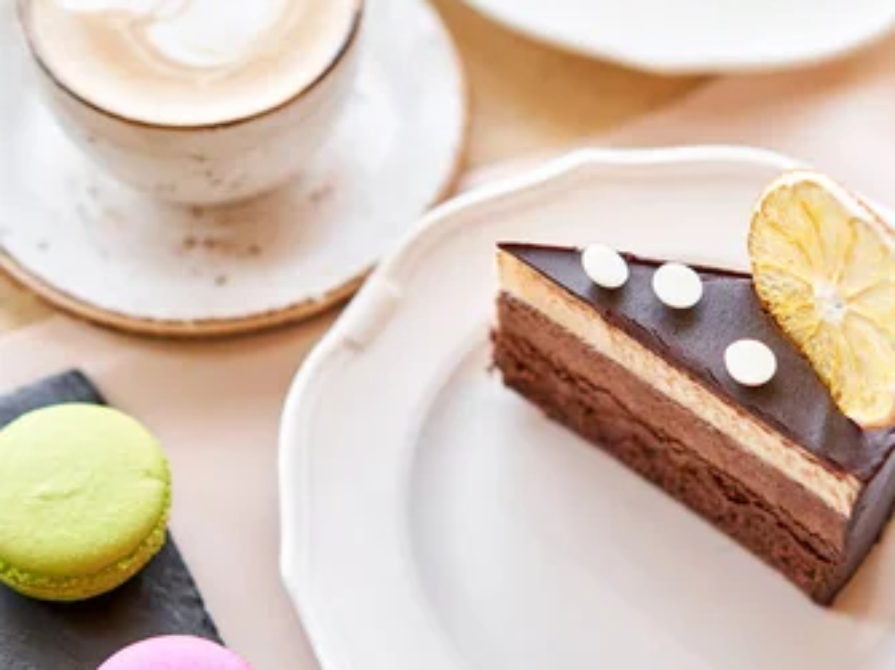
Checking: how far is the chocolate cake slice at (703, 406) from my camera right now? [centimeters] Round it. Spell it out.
Sixty-nine centimetres
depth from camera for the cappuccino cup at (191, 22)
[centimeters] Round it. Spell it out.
Seventy-two centimetres
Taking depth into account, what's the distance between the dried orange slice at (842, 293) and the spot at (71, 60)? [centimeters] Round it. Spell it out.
Twenty centimetres
